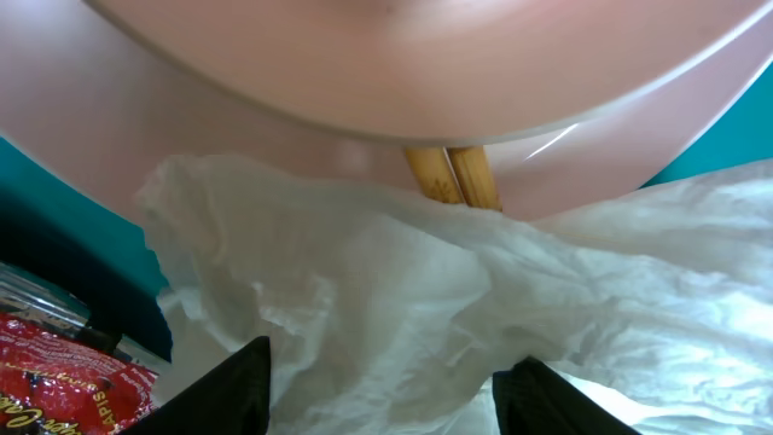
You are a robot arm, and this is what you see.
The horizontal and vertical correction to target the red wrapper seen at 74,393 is 0.101 meters left and 0.034 meters down.
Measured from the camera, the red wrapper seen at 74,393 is 0.126 meters away.
